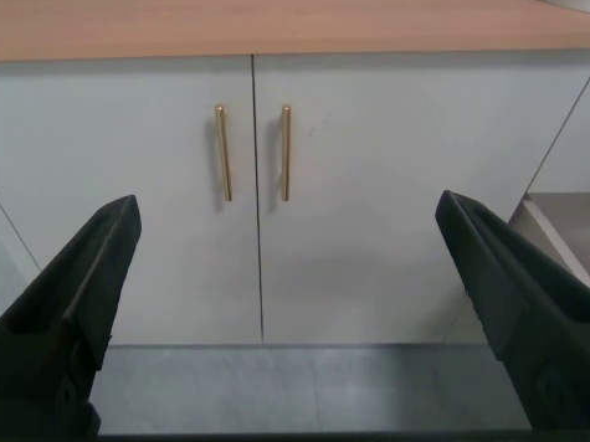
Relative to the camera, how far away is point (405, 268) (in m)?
0.75

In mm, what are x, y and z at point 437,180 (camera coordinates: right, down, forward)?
(207, -59, 608)

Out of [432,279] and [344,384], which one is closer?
[432,279]

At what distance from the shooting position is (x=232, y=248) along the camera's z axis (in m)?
0.68

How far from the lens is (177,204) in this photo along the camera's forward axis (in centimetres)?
59.5

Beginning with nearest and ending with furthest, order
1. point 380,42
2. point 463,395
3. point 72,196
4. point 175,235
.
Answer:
point 380,42
point 72,196
point 175,235
point 463,395

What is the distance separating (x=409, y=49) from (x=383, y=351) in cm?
77.6

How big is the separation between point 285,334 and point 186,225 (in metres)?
0.39

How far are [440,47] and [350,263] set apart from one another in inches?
15.27

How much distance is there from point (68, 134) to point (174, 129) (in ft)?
0.45

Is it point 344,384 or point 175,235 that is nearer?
point 175,235

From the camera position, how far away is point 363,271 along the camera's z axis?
749mm

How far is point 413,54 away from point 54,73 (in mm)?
411

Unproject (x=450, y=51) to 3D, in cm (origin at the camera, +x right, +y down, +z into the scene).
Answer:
(17.3, -19.0, 46.8)

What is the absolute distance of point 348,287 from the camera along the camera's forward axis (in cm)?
78.1

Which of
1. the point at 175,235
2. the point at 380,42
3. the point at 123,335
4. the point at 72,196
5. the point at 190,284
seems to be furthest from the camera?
the point at 123,335

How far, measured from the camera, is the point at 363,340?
3.058 ft

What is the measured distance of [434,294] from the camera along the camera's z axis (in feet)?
2.67

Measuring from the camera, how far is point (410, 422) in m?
0.91

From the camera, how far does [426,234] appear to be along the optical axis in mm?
687

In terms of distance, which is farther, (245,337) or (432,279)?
(245,337)

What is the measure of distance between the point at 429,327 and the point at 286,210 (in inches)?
18.98

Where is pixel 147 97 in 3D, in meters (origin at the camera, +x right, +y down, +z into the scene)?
(-0.179, -0.149, 0.473)
